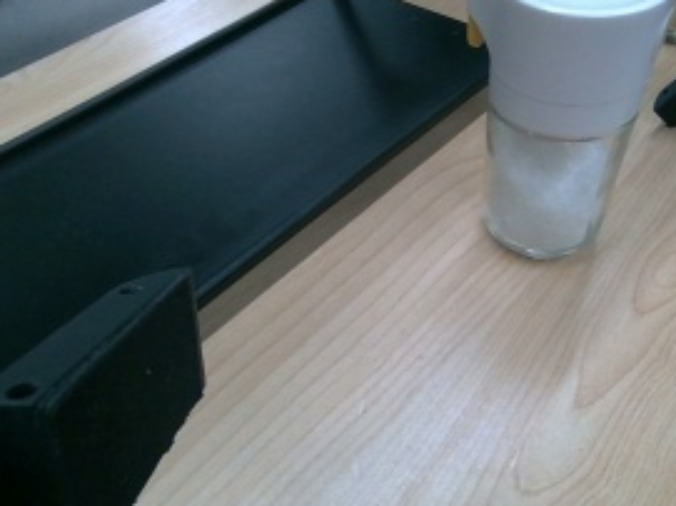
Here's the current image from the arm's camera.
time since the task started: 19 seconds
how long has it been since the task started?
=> 19 seconds.
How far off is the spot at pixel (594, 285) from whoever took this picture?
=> 9.9 in
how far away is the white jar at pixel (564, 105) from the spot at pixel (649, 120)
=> 6.8 in
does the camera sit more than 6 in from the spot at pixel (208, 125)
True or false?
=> true
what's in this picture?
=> a clear glass container with a white top stands on a light wood-grain surface, next to a long black panel or tray, with a black gripper part at the lower left.
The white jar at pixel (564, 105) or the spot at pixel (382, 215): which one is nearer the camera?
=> the white jar at pixel (564, 105)
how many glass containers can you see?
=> there's just one glass container.
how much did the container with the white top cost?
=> can't tell from the photo.
